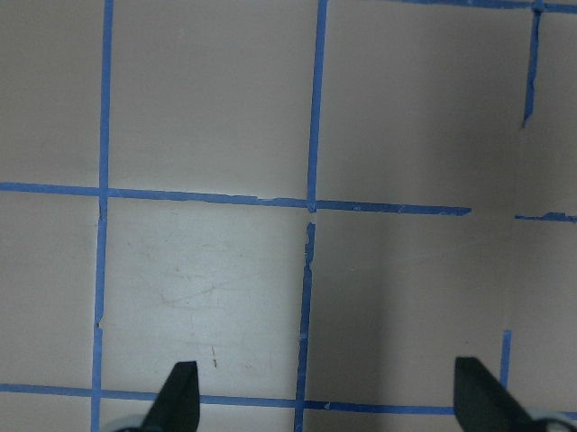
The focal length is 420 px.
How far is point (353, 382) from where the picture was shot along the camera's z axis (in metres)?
0.497

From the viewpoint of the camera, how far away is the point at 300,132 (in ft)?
1.538

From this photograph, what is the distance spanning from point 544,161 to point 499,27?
6.17 inches

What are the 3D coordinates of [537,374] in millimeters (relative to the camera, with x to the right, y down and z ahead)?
(288, 191, 501)

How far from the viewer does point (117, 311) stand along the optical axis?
19.14 inches

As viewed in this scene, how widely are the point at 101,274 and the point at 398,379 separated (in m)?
0.366

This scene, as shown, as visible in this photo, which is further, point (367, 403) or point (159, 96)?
point (367, 403)

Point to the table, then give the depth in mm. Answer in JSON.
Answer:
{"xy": [325, 400], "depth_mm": 498}

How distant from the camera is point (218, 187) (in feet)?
1.555

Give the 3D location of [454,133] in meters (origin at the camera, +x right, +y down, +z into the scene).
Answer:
(0.177, -0.091, 0.471)

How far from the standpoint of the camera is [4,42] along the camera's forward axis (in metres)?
0.454

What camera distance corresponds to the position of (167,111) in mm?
465

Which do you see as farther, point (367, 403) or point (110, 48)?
point (367, 403)

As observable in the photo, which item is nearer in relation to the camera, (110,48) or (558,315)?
(110,48)

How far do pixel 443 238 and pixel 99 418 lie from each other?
454mm

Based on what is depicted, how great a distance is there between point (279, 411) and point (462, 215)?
1.029ft

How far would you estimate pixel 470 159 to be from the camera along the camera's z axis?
0.474 meters

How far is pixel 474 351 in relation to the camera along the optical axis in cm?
49.6
